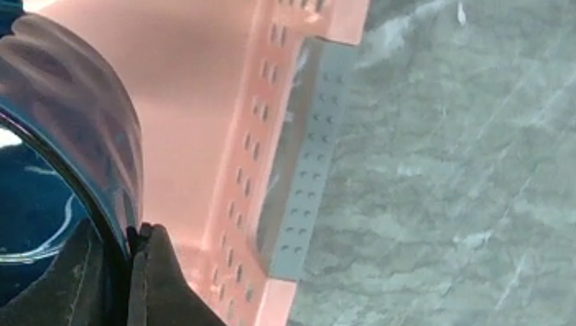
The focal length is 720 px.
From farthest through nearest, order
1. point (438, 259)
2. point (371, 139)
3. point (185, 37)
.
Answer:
point (438, 259) → point (371, 139) → point (185, 37)

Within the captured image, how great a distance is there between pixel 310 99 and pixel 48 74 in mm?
111

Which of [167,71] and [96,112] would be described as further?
[167,71]

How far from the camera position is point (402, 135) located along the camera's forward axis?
32.9cm

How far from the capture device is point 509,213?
0.35m

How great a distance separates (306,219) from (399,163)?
0.341 feet

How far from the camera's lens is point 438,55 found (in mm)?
323

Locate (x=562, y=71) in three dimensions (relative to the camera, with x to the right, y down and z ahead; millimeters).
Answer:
(117, -40, 338)

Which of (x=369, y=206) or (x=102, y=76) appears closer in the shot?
(x=102, y=76)

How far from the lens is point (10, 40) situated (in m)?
0.13

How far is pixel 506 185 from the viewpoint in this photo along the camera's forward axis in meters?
0.35

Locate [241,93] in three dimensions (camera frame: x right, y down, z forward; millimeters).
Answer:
(-21, -30, 304)

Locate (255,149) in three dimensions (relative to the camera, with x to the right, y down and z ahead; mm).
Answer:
(-13, -6, 278)

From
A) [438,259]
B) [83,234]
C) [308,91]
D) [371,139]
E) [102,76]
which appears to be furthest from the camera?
[438,259]

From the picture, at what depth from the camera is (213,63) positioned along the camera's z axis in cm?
29.9

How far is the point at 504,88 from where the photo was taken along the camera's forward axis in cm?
33.4

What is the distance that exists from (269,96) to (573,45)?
0.476 feet

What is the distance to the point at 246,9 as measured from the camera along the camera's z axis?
0.30 m

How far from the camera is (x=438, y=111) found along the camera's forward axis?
330 mm

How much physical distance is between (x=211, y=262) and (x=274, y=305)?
0.07 m

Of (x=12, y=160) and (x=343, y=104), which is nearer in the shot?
(x=12, y=160)

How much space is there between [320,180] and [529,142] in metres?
0.14

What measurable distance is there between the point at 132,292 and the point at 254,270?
0.15 meters
